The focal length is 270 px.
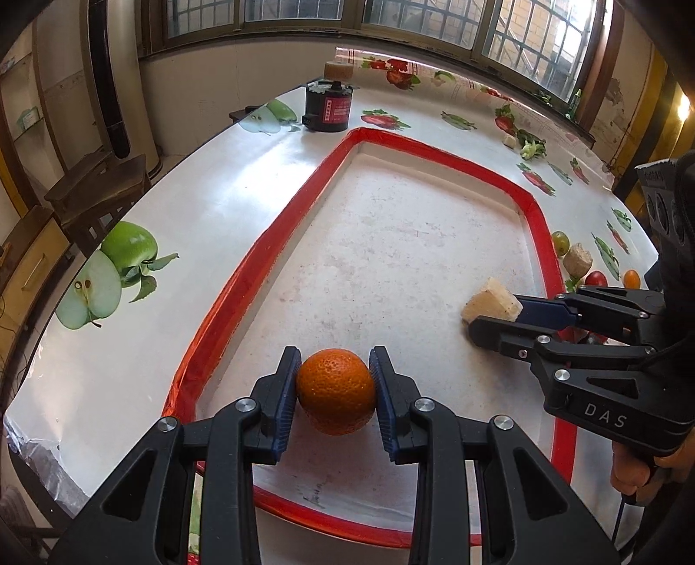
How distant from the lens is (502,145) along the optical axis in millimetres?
384

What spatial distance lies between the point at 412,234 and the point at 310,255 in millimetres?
80

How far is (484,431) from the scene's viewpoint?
65 millimetres

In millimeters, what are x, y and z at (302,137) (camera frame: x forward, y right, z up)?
(277, -37, 172)

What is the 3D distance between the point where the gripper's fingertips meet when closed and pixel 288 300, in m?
0.04

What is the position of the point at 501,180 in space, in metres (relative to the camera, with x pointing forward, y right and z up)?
(0.222, 0.173, 0.109)

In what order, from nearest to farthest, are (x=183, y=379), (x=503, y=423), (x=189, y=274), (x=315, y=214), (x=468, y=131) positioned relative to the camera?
(x=503, y=423)
(x=183, y=379)
(x=189, y=274)
(x=315, y=214)
(x=468, y=131)

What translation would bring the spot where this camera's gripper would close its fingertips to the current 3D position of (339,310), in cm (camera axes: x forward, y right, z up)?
(2.1, 0.4, 2.1)

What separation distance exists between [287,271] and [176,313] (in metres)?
0.07

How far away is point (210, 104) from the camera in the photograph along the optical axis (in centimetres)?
124.6

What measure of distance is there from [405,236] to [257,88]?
149.6cm

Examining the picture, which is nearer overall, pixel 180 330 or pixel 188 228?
pixel 180 330

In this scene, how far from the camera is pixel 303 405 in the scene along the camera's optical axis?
0.10 metres

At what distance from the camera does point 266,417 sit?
0.07 m

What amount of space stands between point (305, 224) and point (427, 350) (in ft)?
0.39

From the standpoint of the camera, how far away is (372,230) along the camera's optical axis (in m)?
0.19

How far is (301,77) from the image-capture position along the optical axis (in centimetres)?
106.7

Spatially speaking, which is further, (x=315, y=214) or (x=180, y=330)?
(x=315, y=214)

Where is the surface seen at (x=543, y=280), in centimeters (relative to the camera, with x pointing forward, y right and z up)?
(17.5, 17.7, 0.4)

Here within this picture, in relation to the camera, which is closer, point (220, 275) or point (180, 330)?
point (180, 330)

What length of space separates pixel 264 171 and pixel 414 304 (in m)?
0.17

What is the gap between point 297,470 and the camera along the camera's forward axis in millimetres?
101

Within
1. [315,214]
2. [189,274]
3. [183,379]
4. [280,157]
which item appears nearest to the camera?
[183,379]

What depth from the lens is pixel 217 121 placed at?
135.1cm

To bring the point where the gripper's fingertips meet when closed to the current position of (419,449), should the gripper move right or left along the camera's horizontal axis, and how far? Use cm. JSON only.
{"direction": "right", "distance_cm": 2.5}

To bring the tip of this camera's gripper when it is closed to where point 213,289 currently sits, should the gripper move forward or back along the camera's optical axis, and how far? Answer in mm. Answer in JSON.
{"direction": "forward", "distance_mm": 20}

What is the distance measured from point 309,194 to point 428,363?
0.433 ft
